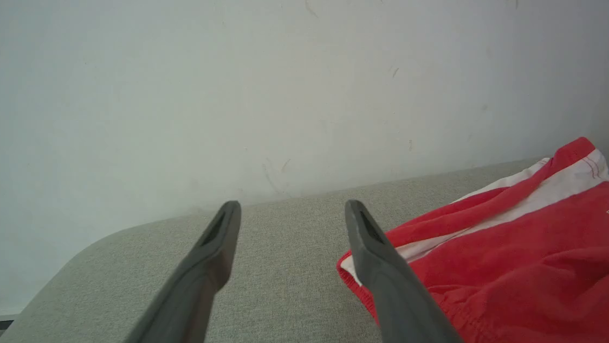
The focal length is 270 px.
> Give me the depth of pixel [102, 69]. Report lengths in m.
0.398 m.
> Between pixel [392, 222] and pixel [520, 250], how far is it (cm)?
11.3 cm.
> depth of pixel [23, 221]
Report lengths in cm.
54.5 cm.
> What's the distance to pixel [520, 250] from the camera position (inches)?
7.7 in.
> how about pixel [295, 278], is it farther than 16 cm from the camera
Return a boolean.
True
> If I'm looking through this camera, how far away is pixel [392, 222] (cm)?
28.6 cm.
